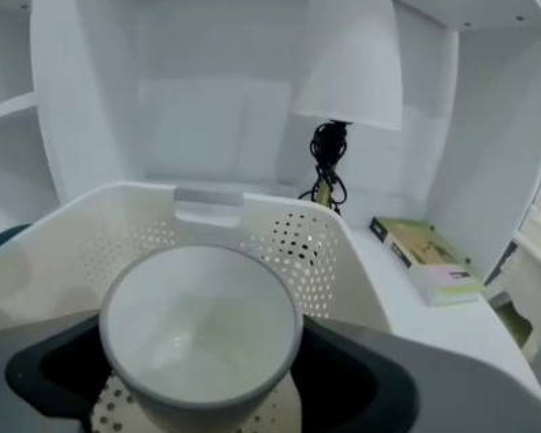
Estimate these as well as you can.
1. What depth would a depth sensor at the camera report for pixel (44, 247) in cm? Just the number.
10.2
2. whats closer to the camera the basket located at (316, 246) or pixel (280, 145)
basket located at (316, 246)
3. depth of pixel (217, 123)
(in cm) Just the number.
37.4
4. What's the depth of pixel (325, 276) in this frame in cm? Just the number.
18.6
